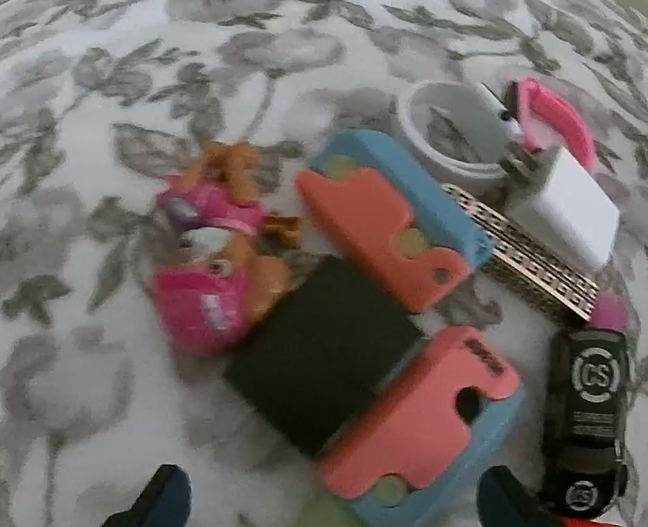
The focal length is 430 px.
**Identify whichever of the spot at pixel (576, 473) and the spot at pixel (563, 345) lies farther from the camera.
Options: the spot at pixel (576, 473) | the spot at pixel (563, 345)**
the spot at pixel (563, 345)

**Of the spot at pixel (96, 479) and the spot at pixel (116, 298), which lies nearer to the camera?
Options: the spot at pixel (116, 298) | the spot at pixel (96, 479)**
the spot at pixel (96, 479)

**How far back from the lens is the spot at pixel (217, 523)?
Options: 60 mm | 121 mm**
121 mm

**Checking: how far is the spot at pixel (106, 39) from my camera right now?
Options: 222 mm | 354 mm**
222 mm

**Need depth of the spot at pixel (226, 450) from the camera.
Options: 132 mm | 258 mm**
132 mm

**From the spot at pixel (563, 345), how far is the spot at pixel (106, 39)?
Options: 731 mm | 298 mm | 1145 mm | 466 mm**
298 mm

